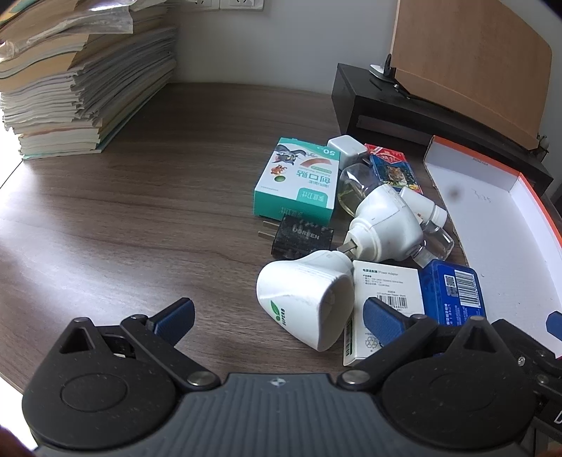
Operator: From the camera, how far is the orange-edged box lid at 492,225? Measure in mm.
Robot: 281
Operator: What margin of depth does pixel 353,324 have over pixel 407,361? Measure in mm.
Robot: 91
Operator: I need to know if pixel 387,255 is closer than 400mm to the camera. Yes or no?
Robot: yes
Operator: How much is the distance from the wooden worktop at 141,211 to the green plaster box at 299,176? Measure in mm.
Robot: 159
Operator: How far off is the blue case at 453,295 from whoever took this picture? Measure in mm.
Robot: 173
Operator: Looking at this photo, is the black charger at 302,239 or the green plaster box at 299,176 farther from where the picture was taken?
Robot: green plaster box
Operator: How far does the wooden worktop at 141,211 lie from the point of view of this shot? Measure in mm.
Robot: 234
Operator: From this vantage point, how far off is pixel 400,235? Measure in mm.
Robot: 193
